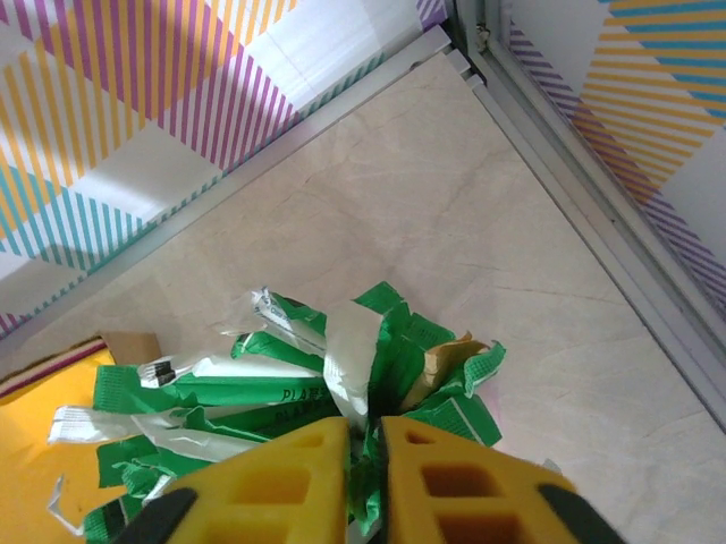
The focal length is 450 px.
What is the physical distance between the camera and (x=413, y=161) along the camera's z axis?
34.3cm

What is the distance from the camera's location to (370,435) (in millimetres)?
100

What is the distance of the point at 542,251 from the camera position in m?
0.304

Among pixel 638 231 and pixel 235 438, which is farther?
pixel 638 231

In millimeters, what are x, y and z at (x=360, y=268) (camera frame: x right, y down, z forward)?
(2, -4, 342)

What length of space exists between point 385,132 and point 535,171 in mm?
119

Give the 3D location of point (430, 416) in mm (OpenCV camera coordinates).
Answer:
(17, 34, 106)

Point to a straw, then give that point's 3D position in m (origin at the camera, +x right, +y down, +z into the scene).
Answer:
[345, 363], at (-0.003, 0.022, 0.107)

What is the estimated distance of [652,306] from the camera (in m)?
0.284

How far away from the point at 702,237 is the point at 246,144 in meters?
0.352

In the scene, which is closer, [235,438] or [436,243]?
[235,438]

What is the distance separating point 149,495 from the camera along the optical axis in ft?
0.396

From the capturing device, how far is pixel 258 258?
0.371 meters

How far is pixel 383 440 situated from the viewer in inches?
3.21

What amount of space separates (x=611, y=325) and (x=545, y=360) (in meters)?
0.047

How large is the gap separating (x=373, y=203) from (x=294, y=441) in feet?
0.929

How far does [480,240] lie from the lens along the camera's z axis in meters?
0.318

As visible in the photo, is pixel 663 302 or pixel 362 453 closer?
pixel 362 453
